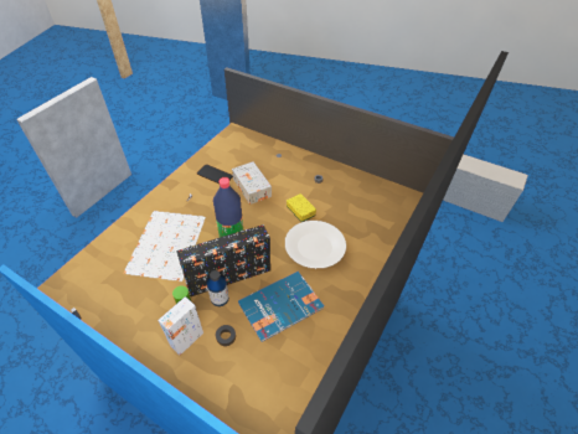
the bottle at (x=227, y=210) distance from viewpoint:
1.22 metres
est. distance the bottle at (x=227, y=210) to the box at (x=181, y=325):
0.37 metres
the box at (x=181, y=325) vs point (x=494, y=430) closest:
The box at (x=181, y=325)
point (x=222, y=174)–point (x=235, y=239) distance:
0.54 metres
closer to camera (point (x=134, y=268) vs point (x=232, y=339)):
Point (x=232, y=339)
